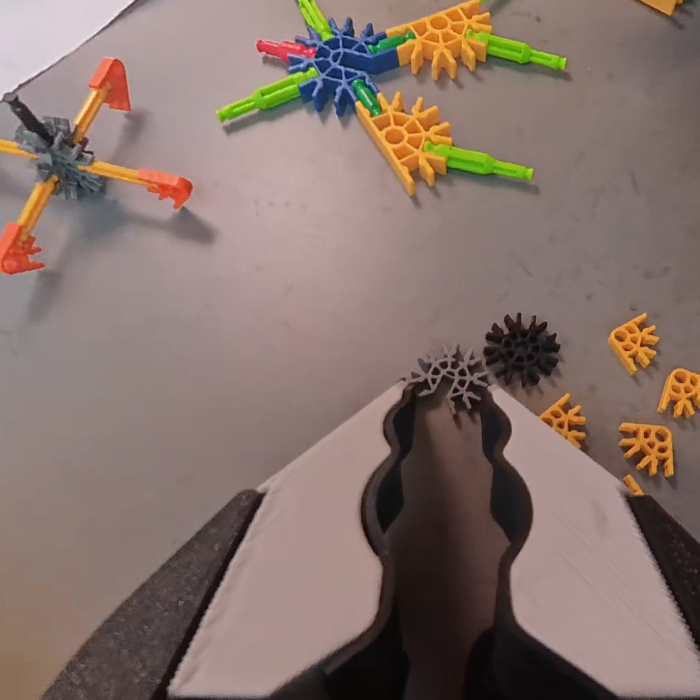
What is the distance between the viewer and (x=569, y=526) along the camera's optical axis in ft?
0.259

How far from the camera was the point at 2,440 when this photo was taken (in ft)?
0.554

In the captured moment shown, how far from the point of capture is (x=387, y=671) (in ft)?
0.218

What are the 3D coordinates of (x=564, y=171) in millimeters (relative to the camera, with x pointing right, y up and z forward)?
(76, 60, 182)

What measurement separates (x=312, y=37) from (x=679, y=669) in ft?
0.734

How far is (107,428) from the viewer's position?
16.6 cm

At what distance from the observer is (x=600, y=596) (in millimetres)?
65

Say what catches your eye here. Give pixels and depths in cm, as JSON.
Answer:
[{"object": "grey snowflake-shaped connector", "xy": [452, 374], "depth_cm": 15.3}, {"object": "grey table", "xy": [171, 364], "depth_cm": 17.2}, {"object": "black round connector", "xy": [522, 349], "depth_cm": 15.5}]

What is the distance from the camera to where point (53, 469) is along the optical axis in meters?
0.163

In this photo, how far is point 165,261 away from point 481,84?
12.6 centimetres

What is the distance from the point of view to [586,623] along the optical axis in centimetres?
6.1

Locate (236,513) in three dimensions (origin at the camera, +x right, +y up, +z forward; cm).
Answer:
(-1.9, -2.9, 9.3)

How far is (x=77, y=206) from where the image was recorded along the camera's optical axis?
0.664 ft
